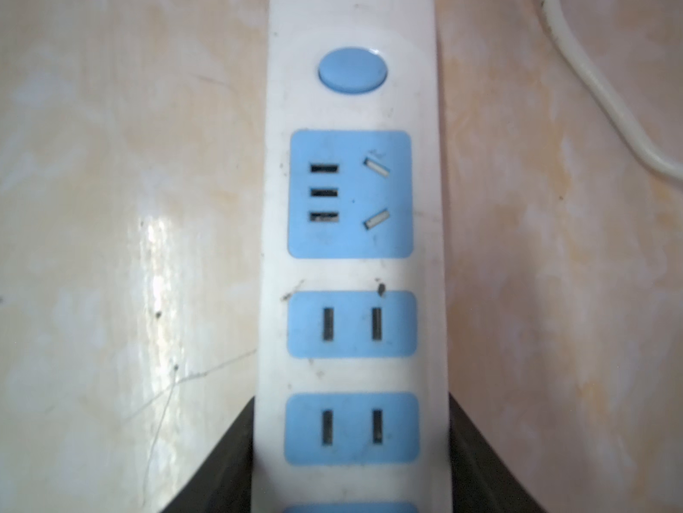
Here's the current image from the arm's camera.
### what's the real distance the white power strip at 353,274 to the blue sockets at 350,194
roughly 2.1 centimeters

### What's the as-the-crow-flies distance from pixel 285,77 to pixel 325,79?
roughly 1.2 centimeters

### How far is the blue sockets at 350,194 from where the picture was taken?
roughly 7.9 centimeters

